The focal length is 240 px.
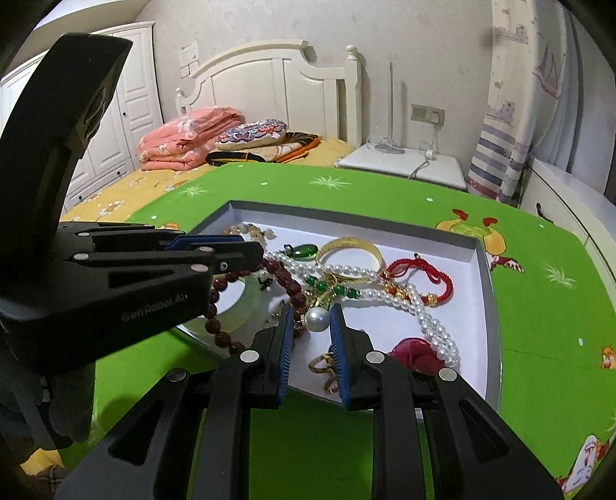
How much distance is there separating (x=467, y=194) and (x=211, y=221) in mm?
397

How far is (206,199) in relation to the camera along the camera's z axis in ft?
1.24

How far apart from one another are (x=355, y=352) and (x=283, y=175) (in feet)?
1.29

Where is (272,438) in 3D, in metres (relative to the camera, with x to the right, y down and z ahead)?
(-0.023, 0.111, 0.111)

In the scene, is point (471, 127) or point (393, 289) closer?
point (393, 289)

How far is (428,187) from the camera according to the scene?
35.6 cm

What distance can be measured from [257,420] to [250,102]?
5.404 feet

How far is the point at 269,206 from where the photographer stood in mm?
269

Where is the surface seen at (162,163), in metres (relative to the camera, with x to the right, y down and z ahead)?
(-0.934, -0.576, 1.220)

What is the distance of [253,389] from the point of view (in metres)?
0.07

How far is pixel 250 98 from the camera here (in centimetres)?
127.9

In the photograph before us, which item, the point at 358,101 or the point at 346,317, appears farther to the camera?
the point at 358,101

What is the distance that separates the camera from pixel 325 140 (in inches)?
46.71

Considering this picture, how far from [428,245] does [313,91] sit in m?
1.26

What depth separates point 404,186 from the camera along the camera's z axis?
355 mm

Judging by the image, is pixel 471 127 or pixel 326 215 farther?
pixel 471 127

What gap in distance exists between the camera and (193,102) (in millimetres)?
1473

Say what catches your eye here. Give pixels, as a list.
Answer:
- gold ring (321, 365)
